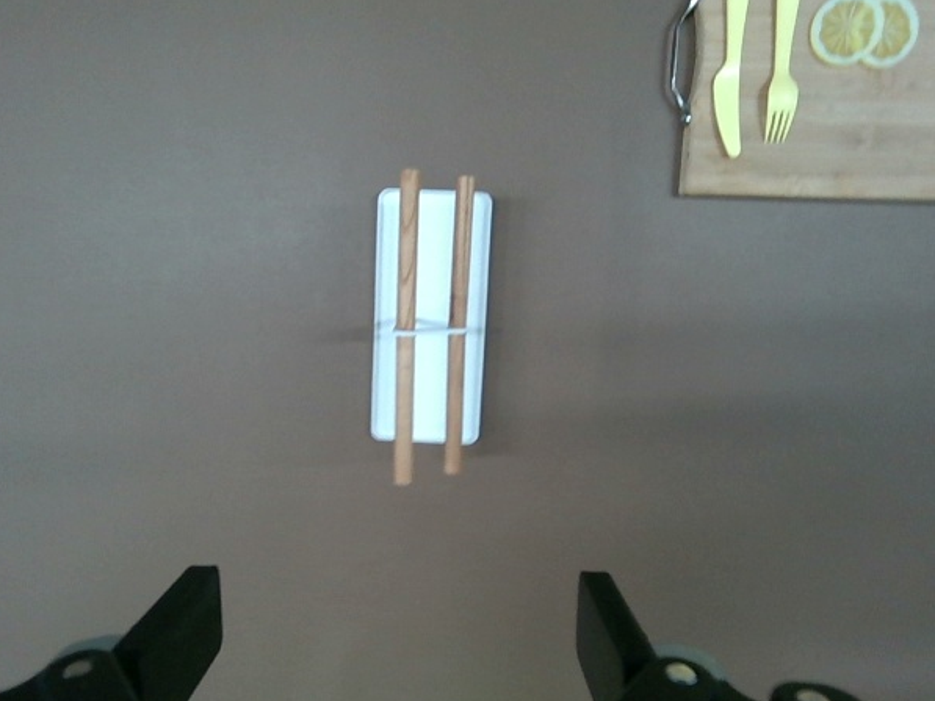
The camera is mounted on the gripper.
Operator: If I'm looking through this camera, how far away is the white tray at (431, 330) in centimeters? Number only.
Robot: 47.5
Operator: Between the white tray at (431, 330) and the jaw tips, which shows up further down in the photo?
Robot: the jaw tips
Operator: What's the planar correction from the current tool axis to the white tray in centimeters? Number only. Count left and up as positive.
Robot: (-0.4, 7.0)
